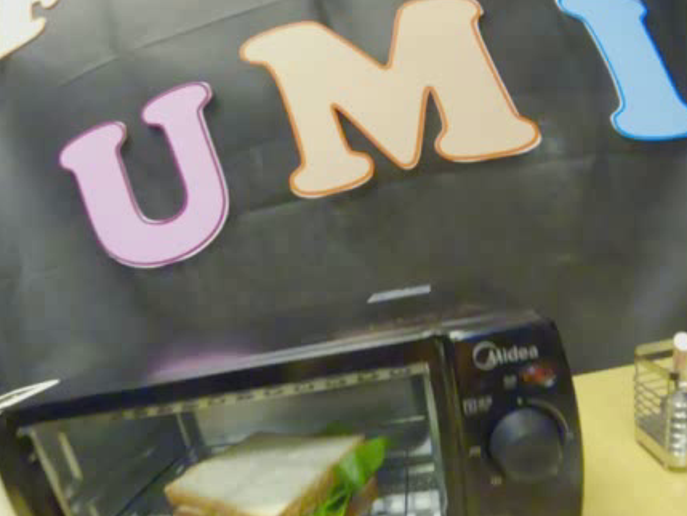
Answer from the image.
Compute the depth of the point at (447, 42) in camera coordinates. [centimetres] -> ~68.9 centimetres
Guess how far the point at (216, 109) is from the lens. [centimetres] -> ~75.5 centimetres
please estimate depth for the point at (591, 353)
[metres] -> ~0.674 metres
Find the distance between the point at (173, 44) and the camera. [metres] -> ~0.775 metres
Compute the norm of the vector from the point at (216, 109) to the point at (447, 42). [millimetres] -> ~352 millimetres
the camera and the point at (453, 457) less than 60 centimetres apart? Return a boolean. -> true
